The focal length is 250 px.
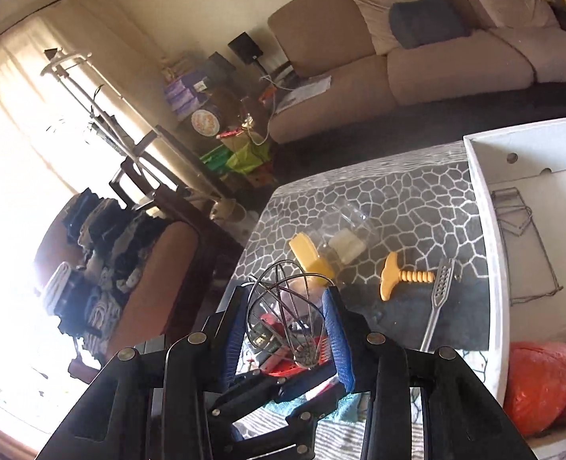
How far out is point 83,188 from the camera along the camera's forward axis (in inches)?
43.72

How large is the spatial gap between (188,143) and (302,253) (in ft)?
5.61

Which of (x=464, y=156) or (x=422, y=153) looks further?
(x=422, y=153)

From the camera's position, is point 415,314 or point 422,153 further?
point 422,153

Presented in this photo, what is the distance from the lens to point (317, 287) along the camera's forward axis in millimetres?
375

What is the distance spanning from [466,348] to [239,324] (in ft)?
0.91

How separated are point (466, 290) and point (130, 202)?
158.0cm

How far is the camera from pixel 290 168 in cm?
126.2

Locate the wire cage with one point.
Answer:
(286, 308)

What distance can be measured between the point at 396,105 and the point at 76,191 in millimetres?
1733

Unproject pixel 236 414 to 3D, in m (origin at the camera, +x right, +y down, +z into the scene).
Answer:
(-0.035, 0.138, 0.143)

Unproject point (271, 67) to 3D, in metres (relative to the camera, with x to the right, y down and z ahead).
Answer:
(-0.082, -1.152, 1.457)

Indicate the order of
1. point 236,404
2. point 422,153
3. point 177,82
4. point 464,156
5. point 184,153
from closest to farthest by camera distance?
point 236,404, point 464,156, point 422,153, point 184,153, point 177,82

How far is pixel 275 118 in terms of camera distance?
3.502 ft

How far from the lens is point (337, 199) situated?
49.6 centimetres

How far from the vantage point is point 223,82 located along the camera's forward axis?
1.48 metres

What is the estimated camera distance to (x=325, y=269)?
14.23 inches

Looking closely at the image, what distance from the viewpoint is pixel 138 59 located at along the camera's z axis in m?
1.30

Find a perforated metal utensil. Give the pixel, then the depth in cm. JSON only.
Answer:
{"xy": [437, 292], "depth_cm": 26.4}
